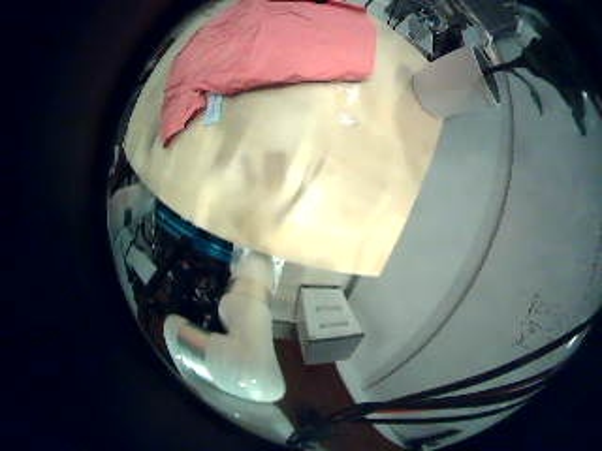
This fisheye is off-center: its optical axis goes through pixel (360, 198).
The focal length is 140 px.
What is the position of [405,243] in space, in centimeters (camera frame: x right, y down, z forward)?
(29.6, 29.8, 89.2)

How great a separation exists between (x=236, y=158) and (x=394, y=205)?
1.280ft

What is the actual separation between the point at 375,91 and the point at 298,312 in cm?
153.5

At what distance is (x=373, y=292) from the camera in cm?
93.7

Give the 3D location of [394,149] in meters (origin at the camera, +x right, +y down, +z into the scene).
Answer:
(0.086, -0.129, 0.351)

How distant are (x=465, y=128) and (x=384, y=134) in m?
0.828

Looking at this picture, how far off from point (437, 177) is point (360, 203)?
73.4cm

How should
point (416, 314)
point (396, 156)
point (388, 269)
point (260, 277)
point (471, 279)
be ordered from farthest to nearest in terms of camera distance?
1. point (388, 269)
2. point (416, 314)
3. point (471, 279)
4. point (396, 156)
5. point (260, 277)

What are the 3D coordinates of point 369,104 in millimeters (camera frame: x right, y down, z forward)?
(21, -228, 301)

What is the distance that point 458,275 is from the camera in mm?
559

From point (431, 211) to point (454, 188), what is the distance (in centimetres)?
19.3

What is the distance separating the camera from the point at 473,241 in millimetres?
562

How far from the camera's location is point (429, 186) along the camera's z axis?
2.882 feet

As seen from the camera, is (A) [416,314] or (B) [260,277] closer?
(B) [260,277]

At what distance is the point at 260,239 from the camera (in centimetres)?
25.8

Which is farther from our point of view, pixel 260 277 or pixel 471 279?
pixel 471 279

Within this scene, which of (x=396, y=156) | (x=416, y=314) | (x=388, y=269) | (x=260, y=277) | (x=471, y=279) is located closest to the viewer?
(x=260, y=277)

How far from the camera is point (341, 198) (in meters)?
0.318

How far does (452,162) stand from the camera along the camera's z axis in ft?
2.579

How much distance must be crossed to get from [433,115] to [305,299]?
133.4cm

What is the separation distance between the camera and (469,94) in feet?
0.748

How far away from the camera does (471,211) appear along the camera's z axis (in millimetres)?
616

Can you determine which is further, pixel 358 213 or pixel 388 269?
pixel 388 269
